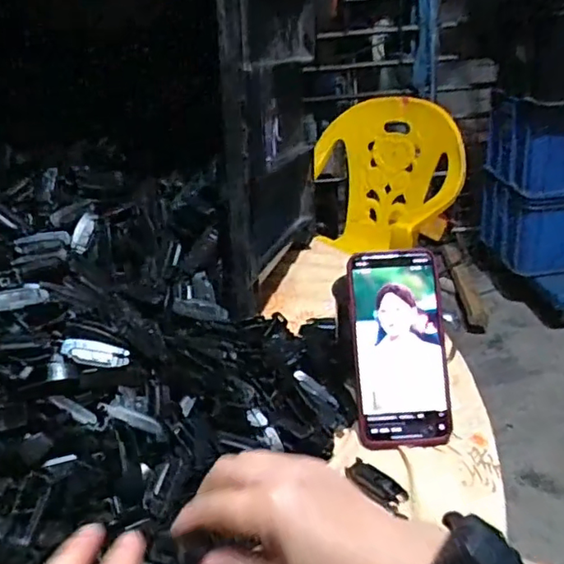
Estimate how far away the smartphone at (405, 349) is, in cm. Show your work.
Edges: (392, 250), (407, 446)
Real span parallel to the image plane ≈ 16.7 cm
Span in the image = √((407 − 392)² + (446 − 250)²) = 197 px
Focal length ≈ 580 px
Distance = focal length × real span ÷ span in the image = 580 × 16.7 ÷ 197 = 49.2 cm
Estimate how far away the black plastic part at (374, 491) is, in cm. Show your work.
Edges: (345, 472), (407, 517)
Real span parallel to the image plane ≈ 5.8 cm
Span in the image = √((407 − 345)² + (517 − 472)²) = 77 px
Distance = focal length × real span ÷ span in the image = 580 × 5.8 ÷ 77 = 43.7 cm
